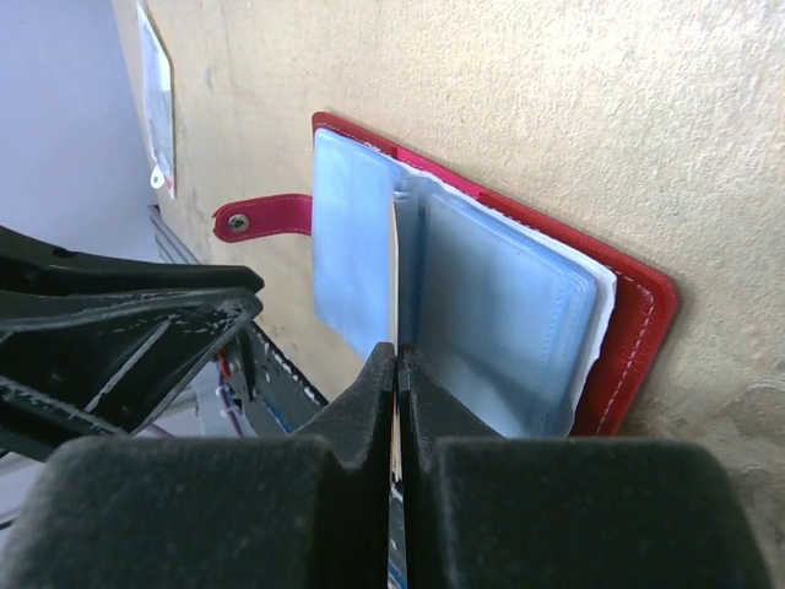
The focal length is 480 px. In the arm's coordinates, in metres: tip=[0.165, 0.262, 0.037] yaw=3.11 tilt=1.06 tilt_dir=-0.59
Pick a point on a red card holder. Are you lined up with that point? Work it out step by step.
Red card holder: at (647, 297)
Spot straight below the gripper: (444, 336)
Gap right in the image ~ 0.061 m
Gap up in the image ~ 0.034 m
Image right, in the arm's axes = (cos(yaw), sin(yaw)) = (cos(3.11), sin(3.11)) = (-1.000, 0.032)
Image up, in the arm's axes = (-sin(yaw), cos(yaw)) = (-0.032, -1.000)
Move = gap right * image right + gap up * image up = 0.061 * (-1.000, 0.032) + 0.034 * (-0.032, -1.000) = (-0.062, -0.032) m
Target = tip + move = (0.165, 0.262) + (-0.062, -0.032) = (0.103, 0.230) m
Length of the move = sqrt((-0.062)**2 + (-0.032)**2) = 0.070 m
Lined up (within 0.02 m)? 0.070 >= 0.02, so no
